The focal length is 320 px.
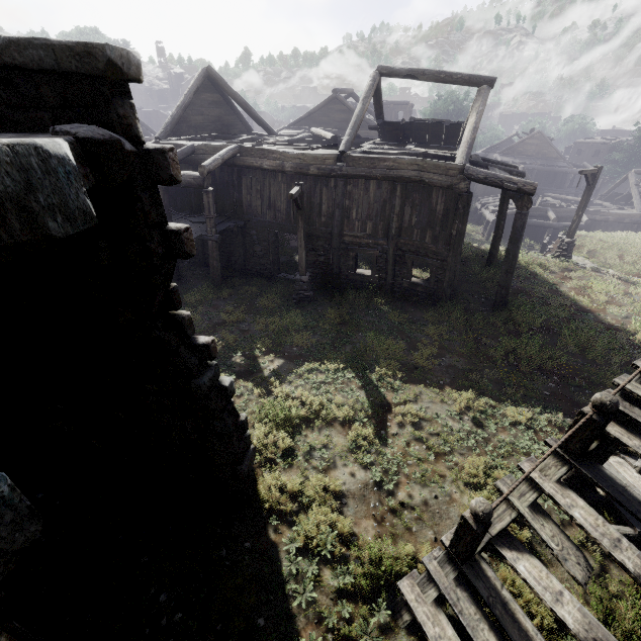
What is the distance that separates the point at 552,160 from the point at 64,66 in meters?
54.7

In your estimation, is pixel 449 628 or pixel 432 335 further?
pixel 432 335

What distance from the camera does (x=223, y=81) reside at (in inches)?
689

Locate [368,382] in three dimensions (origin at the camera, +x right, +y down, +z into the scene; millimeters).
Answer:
(1458, 1885, 9818)

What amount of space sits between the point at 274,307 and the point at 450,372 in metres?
7.25

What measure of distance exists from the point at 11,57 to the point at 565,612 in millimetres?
8479

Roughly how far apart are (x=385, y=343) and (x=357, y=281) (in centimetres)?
435

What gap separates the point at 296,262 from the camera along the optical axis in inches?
698

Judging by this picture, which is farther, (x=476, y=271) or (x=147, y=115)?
(x=147, y=115)

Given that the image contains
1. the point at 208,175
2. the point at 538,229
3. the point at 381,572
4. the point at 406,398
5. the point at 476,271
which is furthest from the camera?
the point at 538,229

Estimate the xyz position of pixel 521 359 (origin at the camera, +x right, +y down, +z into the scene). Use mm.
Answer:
(6640, 1287, 10707)

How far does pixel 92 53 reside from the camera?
2.72m

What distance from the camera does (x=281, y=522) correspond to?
6231 millimetres

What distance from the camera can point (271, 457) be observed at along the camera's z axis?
7.45 m

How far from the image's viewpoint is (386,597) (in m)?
5.27

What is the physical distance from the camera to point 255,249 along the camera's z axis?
15.7 meters

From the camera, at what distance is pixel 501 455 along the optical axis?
763cm

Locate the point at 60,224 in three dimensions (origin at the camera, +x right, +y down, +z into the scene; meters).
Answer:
(-1.41, -0.52, 1.75)

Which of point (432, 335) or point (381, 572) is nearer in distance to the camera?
point (381, 572)

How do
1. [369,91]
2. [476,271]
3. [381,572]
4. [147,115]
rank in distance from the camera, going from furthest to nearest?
[147,115] → [476,271] → [369,91] → [381,572]

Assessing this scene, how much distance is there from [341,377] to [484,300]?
8.13 metres

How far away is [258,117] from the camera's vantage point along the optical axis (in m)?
18.8

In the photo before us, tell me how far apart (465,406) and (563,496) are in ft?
14.1
